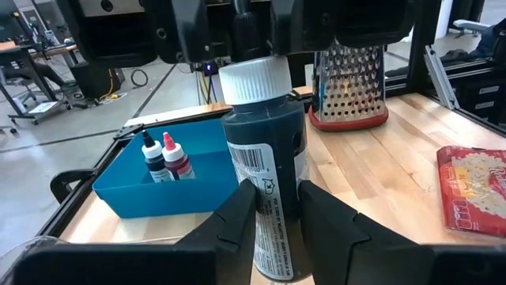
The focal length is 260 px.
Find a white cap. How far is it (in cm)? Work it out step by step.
Position in the image: (253, 77)
Edges: (222, 87), (289, 73)
Size in pixels = sqrt((289 - 222)^2 + (87 - 73)^2) = 68 px
Real size: about 2.6 cm
Depth = focal length * real size / size in pixels = 260 * 2.6 / 68 = 9.9 cm
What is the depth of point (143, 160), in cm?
49.6
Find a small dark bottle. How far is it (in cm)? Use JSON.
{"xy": [265, 158], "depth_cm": 9.5}
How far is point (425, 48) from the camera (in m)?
0.555
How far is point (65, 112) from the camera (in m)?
3.775
